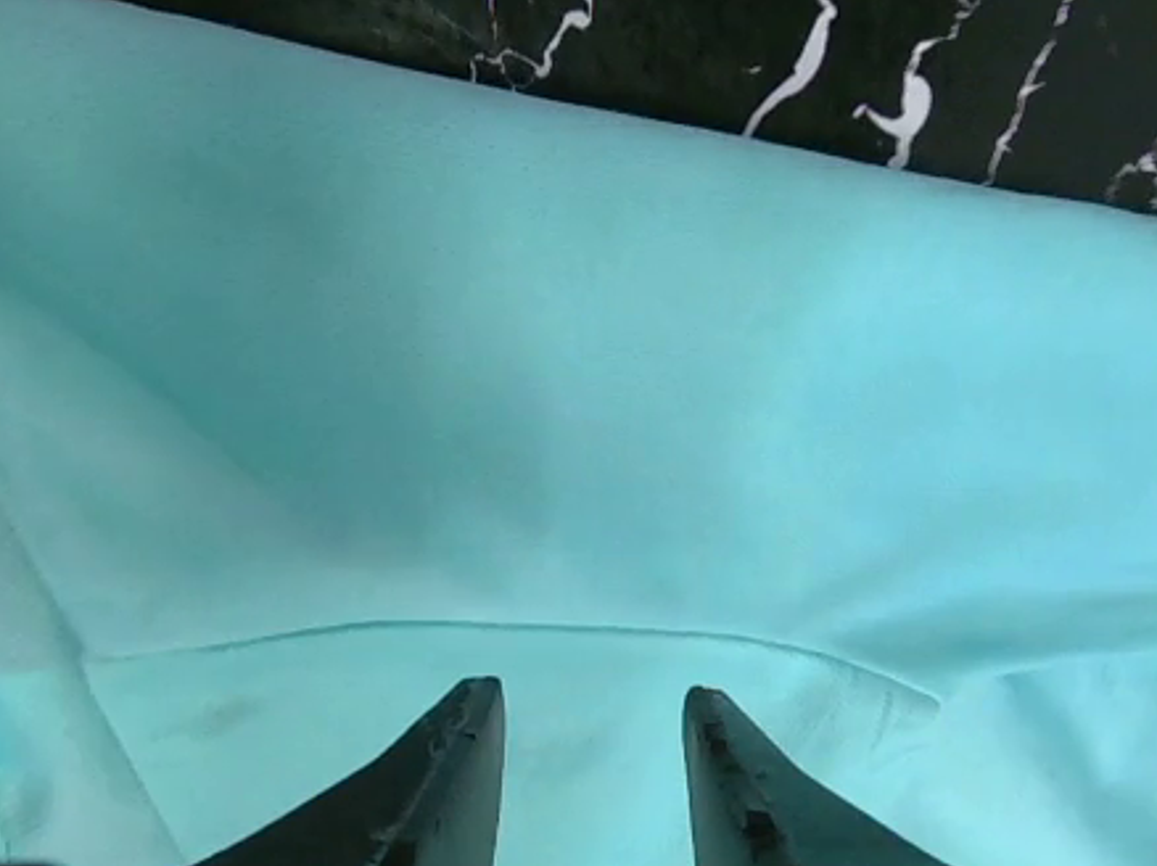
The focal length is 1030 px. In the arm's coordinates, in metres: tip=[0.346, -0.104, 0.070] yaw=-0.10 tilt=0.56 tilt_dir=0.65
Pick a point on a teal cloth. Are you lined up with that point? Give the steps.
Teal cloth: pixel (270, 389)
Going straight down, the gripper lands at: (473, 551)
Offset right in the picture ≈ -0.032 m
Offset up in the picture ≈ 0.035 m
Picture right, in the arm's axes = (cos(yaw), sin(yaw)) = (cos(-0.10), sin(-0.10)) = (0.995, -0.100)
Picture up, in the arm's axes = (-sin(yaw), cos(yaw)) = (0.100, 0.995)
Move = offset right × picture right + offset up × picture up = -0.032 × (0.995, -0.100) + 0.035 × (0.100, 0.995) = (-0.028, 0.038) m
Goal = tip + move = (0.346, -0.104) + (-0.028, 0.038) = (0.318, -0.066) m
Distance to move = √((-0.028)² + 0.038²) = 0.047 m
Lined up (within 0.02 m)? 0.047 ≥ 0.02, so no
